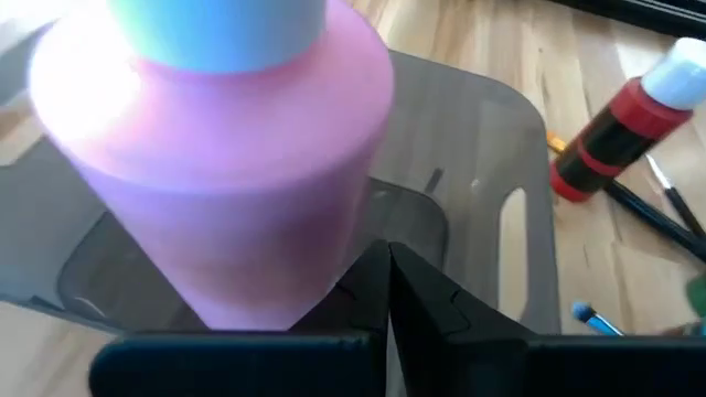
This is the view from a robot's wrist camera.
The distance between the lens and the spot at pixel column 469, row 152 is 18.4 cm.
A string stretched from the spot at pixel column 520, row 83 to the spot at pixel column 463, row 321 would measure 29.3 cm.
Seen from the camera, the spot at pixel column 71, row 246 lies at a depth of 16.8 cm.
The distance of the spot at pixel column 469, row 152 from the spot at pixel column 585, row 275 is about 10.3 cm.
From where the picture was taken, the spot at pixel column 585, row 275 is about 20.6 cm away.
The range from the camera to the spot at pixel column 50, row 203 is 17.8 cm.
